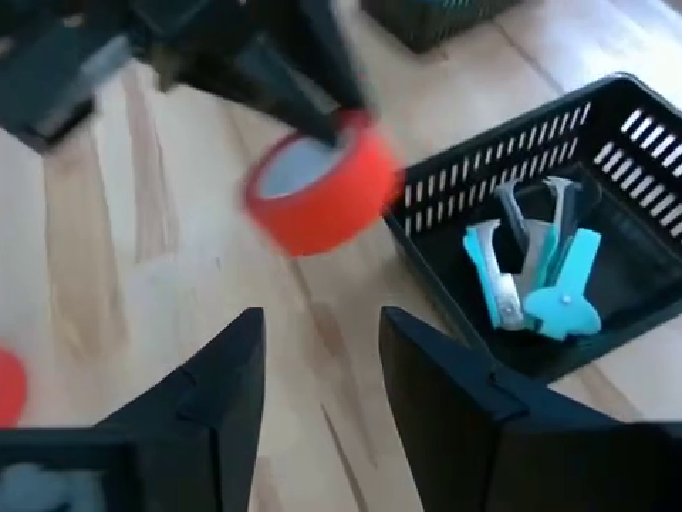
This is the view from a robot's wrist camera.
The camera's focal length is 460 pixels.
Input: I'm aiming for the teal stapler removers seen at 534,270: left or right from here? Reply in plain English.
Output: Right, judging by the image.
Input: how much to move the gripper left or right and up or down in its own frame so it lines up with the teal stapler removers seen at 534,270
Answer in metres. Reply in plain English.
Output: Move 0.107 metres right and 0.030 metres down.
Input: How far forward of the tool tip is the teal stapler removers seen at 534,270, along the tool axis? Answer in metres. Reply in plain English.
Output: 0.108 metres from the fingertips.
